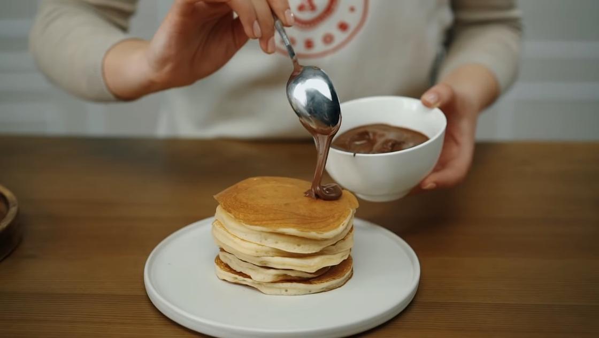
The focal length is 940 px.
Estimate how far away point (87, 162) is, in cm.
108.5
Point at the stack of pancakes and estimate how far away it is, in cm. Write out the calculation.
Pixel: (283, 237)
Edges: (213, 223), (350, 250)
Size in pixels = √((350 − 213)² + (250 − 223)²) = 140 px
Real size ≈ 11.6 cm
Distance = focal length × real size / size in pixels = 940 × 11.6 / 140 = 77.9 cm
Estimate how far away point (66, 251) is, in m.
0.861
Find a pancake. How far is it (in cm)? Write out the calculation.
Pixel: (286, 208)
Edges: (214, 196), (347, 217)
Size in pixels = √((347 − 214)² + (217 − 196)²) = 135 px
Real size ≈ 11.3 cm
Distance = focal length × real size / size in pixels = 940 × 11.3 / 135 = 78.7 cm
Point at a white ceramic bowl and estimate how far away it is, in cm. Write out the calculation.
Pixel: (388, 164)
Edges: (344, 187), (437, 108)
Size in pixels = √((437 − 344)² + (187 − 108)²) = 122 px
Real size ≈ 11.0 cm
Distance = focal length × real size / size in pixels = 940 × 11.0 / 122 = 84.8 cm
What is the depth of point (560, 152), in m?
1.110
